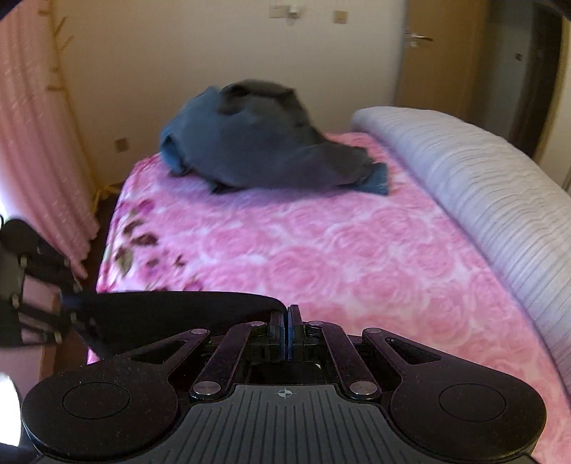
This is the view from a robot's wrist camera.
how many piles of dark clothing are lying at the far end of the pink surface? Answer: There is one pile.
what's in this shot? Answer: A wrist-camera view of a pink floral-covered bed or couch with a dark bundle of clothing on it, a long white ribbed cushion along the right, and black gripper parts in the foreground.
For this image, determine the depth of the point at (x=331, y=350). Roughly is fine. Answer: ~8 cm
I'd like the distance from the camera to the white ribbed bolster seen at (x=482, y=186). Roughly is fine. Answer: ~49 cm
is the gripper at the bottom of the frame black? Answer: Yes, it's black.
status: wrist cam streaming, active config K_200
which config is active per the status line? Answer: The active config is K_200.
Taking 200 cm as the threshold, is the point at (x=185, y=71) beyond it from the camera? Answer yes or no. Answer: no
Quick one: depth of the point at (x=257, y=21)? Roughly is fine. Answer: ~112 cm
